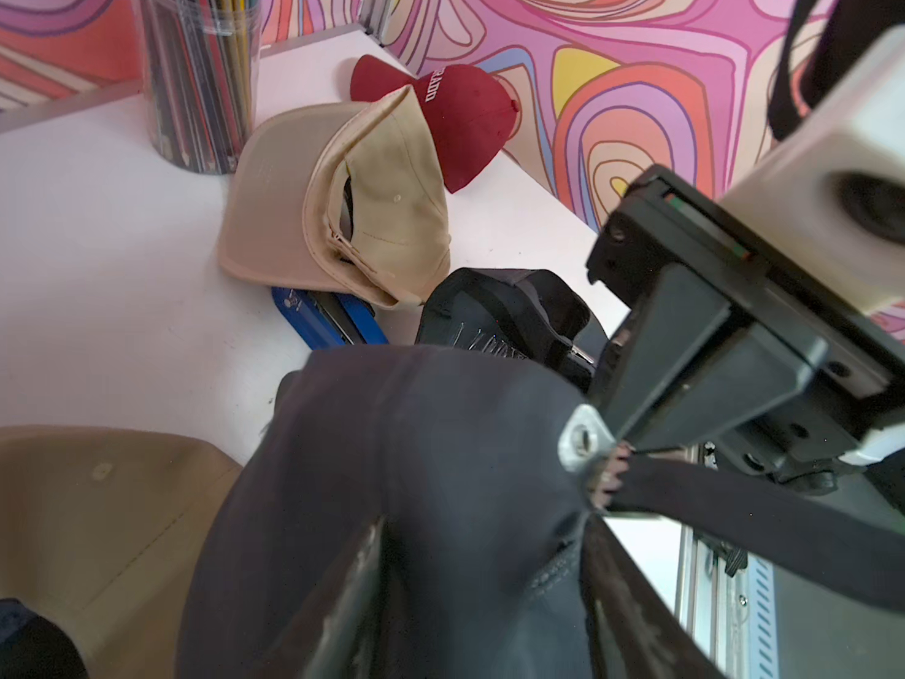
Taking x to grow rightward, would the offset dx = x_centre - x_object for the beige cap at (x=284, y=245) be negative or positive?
Positive
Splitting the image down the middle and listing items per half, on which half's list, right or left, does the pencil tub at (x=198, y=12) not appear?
Right
